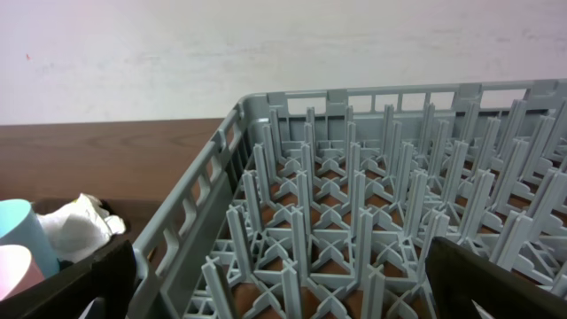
**Question:** Is the small pink-inside bowl seen at column 20, row 273 farther than 9.6 cm from the gripper's fingertips by straight-line distance?
**Answer:** yes

**Question:** Would a rightward motion of the gripper carry it toward the light-blue cup seen at column 22, row 233?
**Answer:** no

